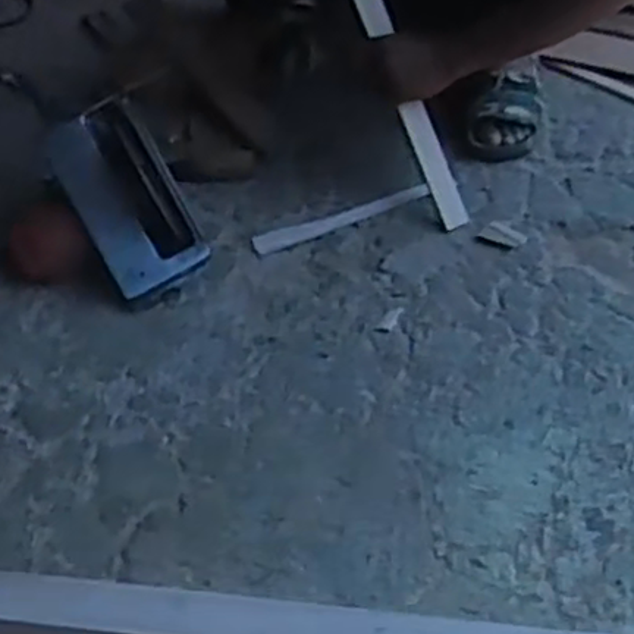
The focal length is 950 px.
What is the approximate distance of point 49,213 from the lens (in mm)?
1320

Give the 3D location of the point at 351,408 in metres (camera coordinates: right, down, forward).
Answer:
(0.039, 0.105, 1.076)

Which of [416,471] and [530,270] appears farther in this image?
[530,270]

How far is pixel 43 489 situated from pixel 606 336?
0.689m

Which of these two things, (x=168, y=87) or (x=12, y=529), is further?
(x=168, y=87)

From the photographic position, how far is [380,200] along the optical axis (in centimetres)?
135.3

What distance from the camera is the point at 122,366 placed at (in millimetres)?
1135

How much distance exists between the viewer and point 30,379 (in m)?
1.125

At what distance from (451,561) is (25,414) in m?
0.516

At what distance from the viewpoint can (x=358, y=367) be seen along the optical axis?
3.687 feet

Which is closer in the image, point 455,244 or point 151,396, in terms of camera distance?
point 151,396

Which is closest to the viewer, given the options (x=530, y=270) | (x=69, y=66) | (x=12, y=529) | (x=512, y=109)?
(x=12, y=529)

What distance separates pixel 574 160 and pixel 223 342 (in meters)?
0.610

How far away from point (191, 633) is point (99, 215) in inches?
24.28

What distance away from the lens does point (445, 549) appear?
3.063 feet

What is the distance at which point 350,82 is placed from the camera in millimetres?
1469

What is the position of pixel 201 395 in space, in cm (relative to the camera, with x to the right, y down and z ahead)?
(-13.5, 9.2, 109.6)

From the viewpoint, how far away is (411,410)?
3.529ft

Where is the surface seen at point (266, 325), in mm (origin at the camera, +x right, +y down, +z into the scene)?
(-64, 11, 1184)

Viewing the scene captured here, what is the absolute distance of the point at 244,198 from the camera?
1.392 metres

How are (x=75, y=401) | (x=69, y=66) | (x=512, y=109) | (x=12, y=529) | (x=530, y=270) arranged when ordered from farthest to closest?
(x=69, y=66) → (x=512, y=109) → (x=530, y=270) → (x=75, y=401) → (x=12, y=529)

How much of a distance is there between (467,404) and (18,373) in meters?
0.536
